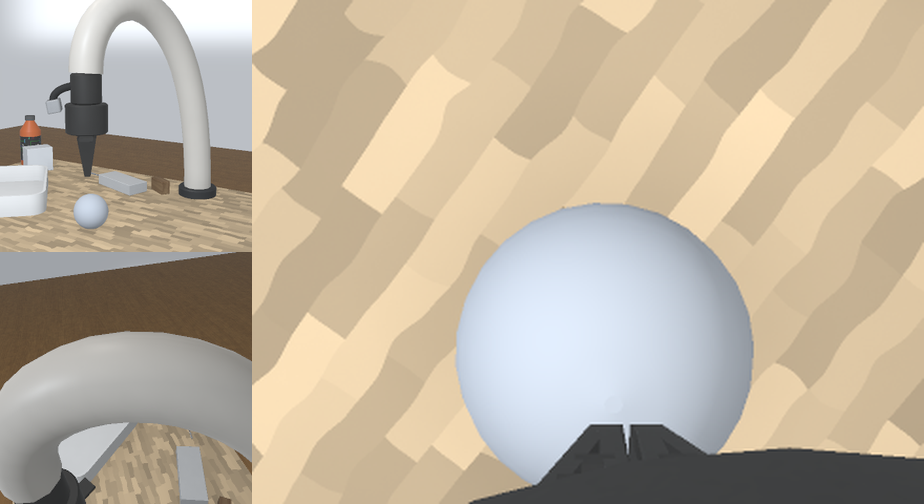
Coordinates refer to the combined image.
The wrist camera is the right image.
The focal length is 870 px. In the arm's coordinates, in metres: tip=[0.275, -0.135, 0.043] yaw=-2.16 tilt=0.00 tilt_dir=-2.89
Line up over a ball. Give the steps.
Ball: at (601, 336)
Spot straight below the gripper: (609, 375)
Error right in the picture ≈ -0.002 m
Error up in the picture ≈ 0.007 m
Picture right, in the arm's axes = (cos(yaw), sin(yaw)) = (cos(-2.16), sin(-2.16)) = (-0.556, -0.831)
Picture up, in the arm's axes = (-sin(yaw), cos(yaw)) = (0.831, -0.556)
Move = error right × picture right + error up × picture up = -0.002 × (-0.556, -0.831) + 0.007 × (0.831, -0.556) = (0.007, -0.002) m
Target = tip + move = (0.275, -0.135) + (0.007, -0.002) = (0.282, -0.137) m
Distance to move = √(0.007² + (-0.002)²) = 0.007 m
Already lined up (within 0.02 m)? 0.007 < 0.02, so yes
